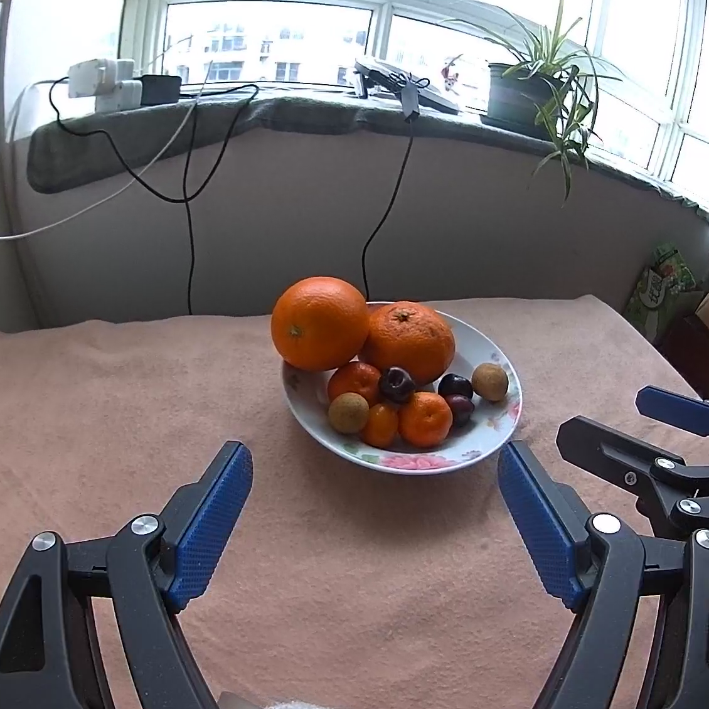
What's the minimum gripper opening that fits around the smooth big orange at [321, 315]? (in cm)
6.3 centimeters

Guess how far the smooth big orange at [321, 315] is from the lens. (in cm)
23.2 centimeters

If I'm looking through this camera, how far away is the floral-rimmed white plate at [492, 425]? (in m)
0.256 meters

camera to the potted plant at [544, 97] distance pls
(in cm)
41.6 centimeters

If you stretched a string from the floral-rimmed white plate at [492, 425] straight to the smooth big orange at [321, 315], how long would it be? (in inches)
5.5 inches

